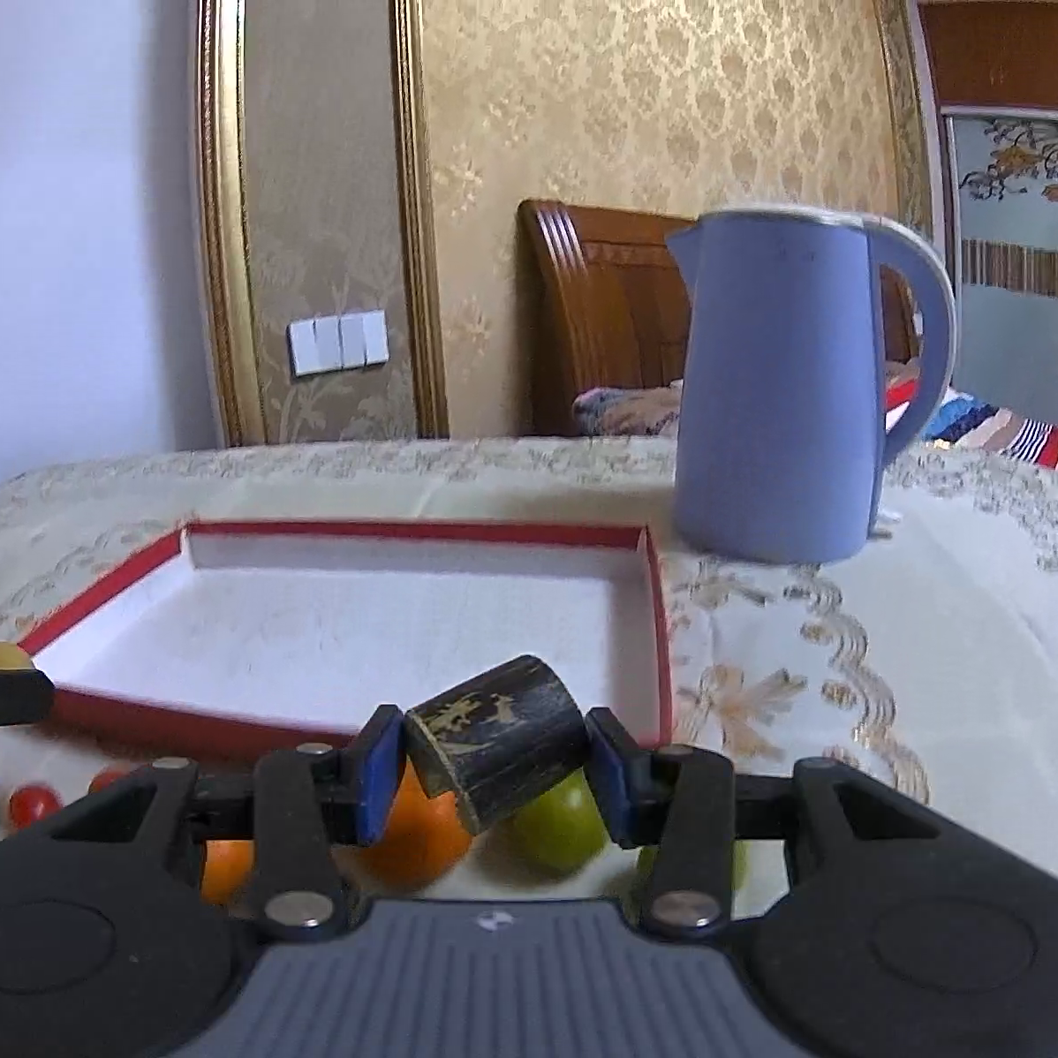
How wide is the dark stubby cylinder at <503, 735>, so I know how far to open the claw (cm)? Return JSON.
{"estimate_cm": 3.6}
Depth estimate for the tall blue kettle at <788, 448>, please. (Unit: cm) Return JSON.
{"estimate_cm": 38.1}
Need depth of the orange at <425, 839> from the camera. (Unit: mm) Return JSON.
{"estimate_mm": 189}
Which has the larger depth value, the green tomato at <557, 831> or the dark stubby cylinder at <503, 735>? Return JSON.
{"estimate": "green tomato"}
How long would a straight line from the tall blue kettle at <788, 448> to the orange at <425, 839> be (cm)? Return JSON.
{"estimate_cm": 32.2}
